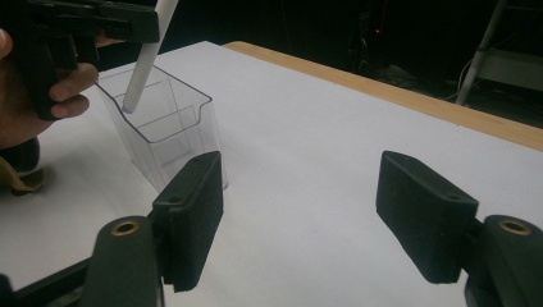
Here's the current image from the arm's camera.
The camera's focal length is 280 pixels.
**Question:** Can you tell me which is farther away, the pen at pixel (144,63) or pixel (300,41)?
**Answer:** Pixel (300,41).

**Question:** Can you tell me which is farther away, pixel (343,184) or pixel (254,51)?
**Answer:** Pixel (254,51).

**Question:** Can you tell me which is farther away, pixel (346,230) or pixel (309,174)?
**Answer:** Pixel (309,174).

**Question:** Tell me if pixel (144,205) is nearer to the camera than 11 cm.
**Answer:** No.

**Question:** Looking at this photo, what's the depth of pixel (71,242)? Round it.
**Answer:** 25 cm.

